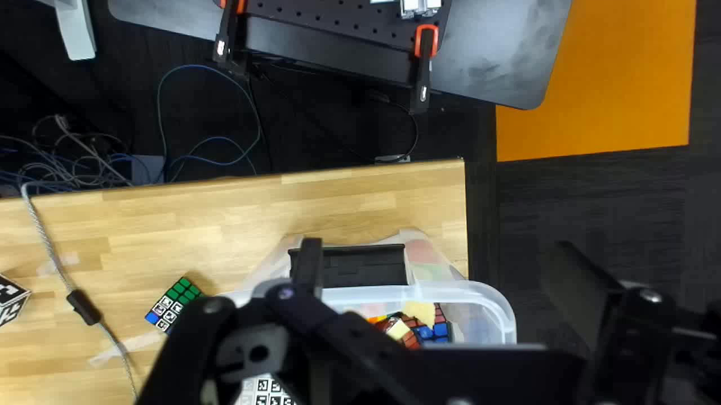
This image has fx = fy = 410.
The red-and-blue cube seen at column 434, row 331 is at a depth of 521 mm.
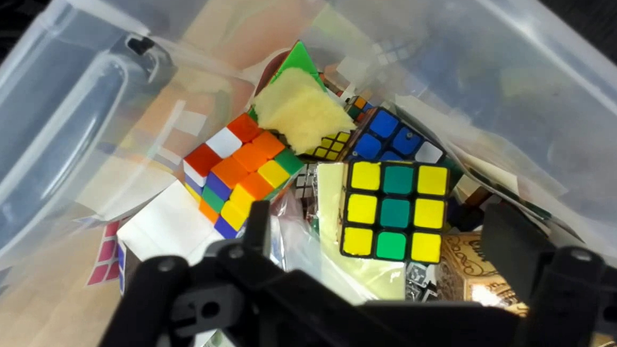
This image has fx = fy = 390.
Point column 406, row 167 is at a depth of 215 mm.
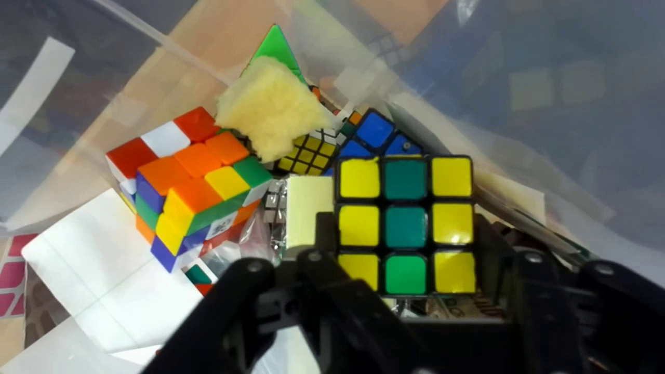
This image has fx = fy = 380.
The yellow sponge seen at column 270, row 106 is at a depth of 186 mm.
